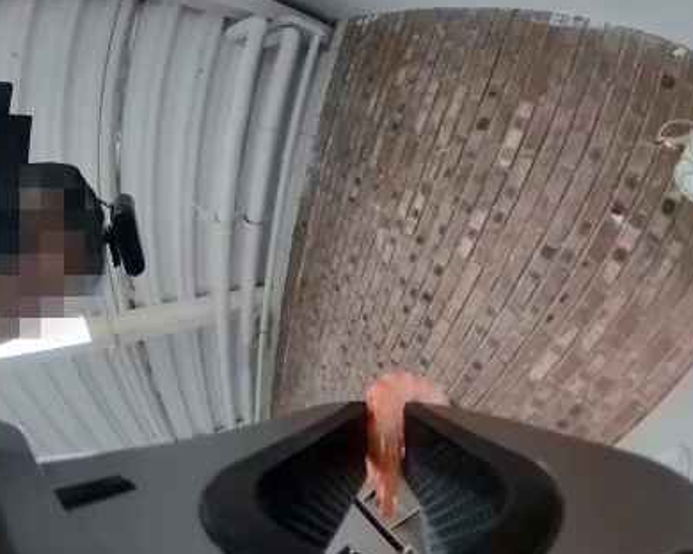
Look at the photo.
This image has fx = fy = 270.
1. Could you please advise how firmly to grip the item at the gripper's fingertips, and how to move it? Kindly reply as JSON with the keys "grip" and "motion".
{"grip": "gentle, just firm enough to stop it slipping, as it looks soft and easily squashed", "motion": "slow and smooth, without sudden jerks"}
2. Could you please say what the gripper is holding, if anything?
A pinkish-orange shrimp
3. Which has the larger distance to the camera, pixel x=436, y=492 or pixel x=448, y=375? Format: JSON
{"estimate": "pixel x=448, y=375"}
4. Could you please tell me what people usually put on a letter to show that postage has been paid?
A postage stamp
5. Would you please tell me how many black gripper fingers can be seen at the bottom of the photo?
There are two black gripper fingers.
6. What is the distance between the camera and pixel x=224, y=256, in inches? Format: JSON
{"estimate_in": 58.1}
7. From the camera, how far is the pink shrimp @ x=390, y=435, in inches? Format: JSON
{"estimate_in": 4.0}
